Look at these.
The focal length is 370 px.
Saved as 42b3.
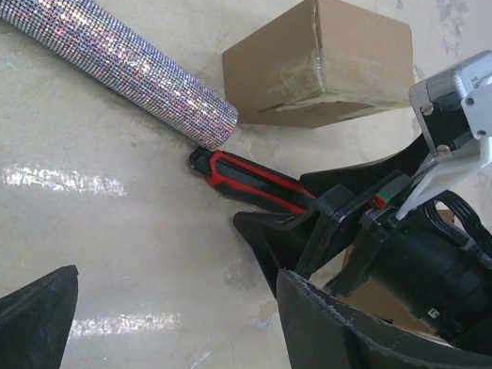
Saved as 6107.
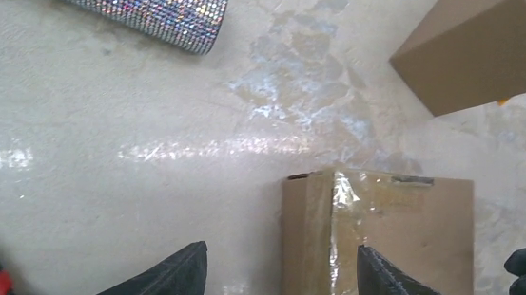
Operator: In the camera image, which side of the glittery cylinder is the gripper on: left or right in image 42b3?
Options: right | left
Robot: right
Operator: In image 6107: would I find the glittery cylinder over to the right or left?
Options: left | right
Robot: left
